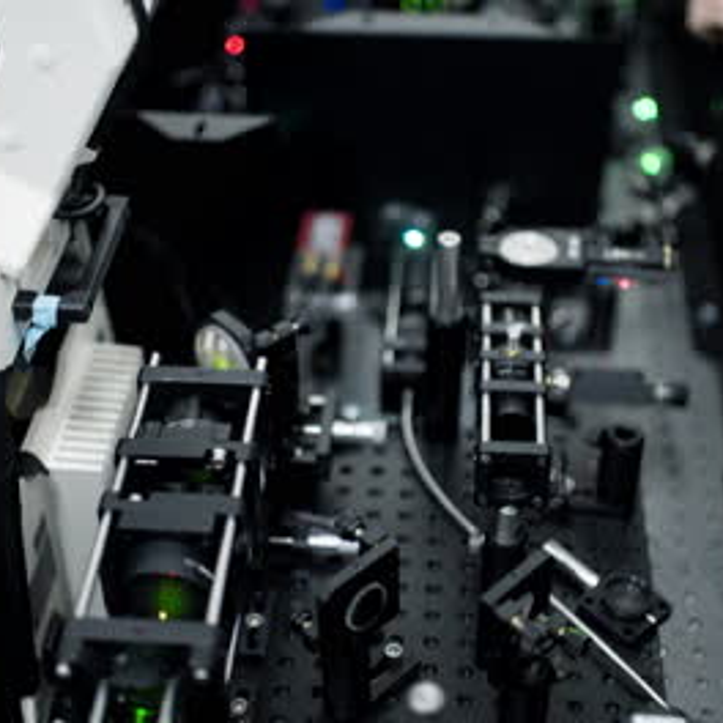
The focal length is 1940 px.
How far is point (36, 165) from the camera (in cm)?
97.2
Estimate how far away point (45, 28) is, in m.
0.95
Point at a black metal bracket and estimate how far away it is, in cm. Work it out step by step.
Location: (94, 272)
Endpoints: (28, 319), (127, 198)
Size in the image = √((127 − 28)² + (319 − 198)²) = 156 px
True size ≈ 8.1 cm
Depth = focal length × true size ÷ size in the image = 1940 × 8.1 ÷ 156 = 100.7 cm
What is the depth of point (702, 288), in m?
1.34
